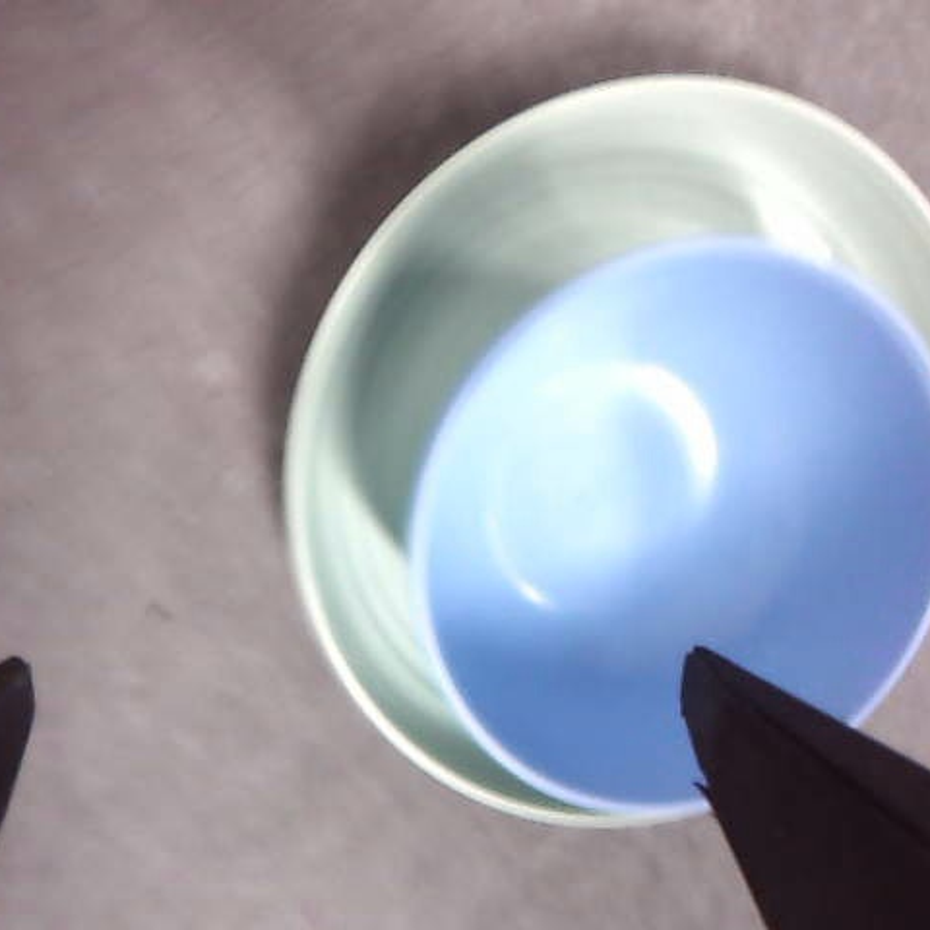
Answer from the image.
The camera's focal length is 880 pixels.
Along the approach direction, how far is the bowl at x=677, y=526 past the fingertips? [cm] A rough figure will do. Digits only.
13

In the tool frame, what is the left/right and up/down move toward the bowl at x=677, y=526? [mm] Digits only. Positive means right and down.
(+91, +36)

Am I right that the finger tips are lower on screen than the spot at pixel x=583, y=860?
no

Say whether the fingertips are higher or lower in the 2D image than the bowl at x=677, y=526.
lower

